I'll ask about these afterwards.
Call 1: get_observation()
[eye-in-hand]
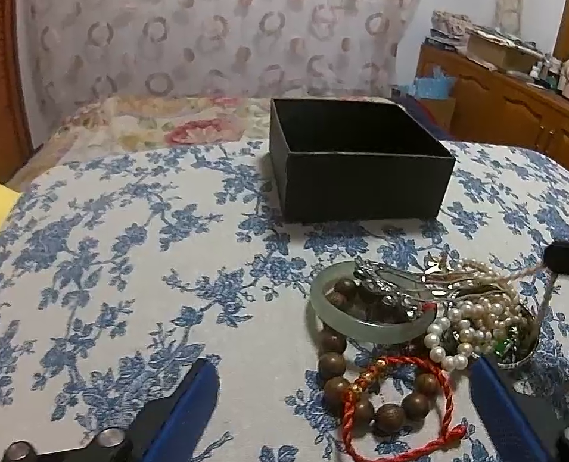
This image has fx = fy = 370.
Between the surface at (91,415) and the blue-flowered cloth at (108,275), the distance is 3.9 in.
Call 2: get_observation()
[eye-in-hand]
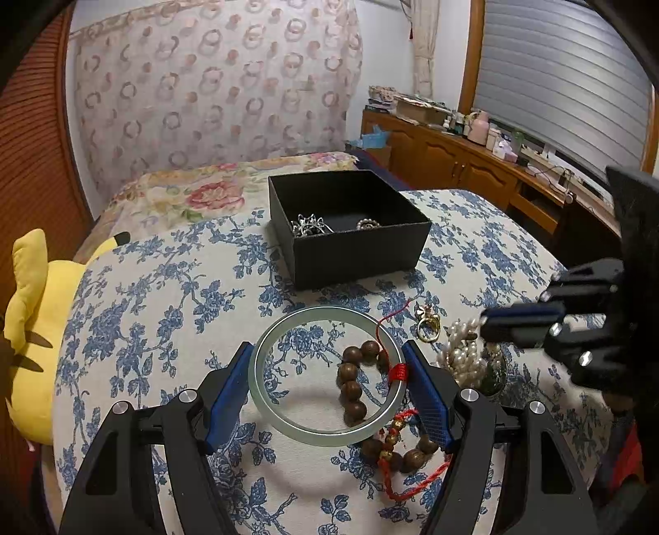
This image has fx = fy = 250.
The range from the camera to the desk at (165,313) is 7.4 in.
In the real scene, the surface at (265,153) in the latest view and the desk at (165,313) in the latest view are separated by 80.1 in, point to point.
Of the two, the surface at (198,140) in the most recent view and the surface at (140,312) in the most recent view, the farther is the surface at (198,140) in the most recent view.
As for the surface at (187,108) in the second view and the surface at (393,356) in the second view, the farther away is the surface at (187,108) in the second view.
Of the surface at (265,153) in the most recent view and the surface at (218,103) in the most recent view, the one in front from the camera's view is the surface at (218,103) in the most recent view.
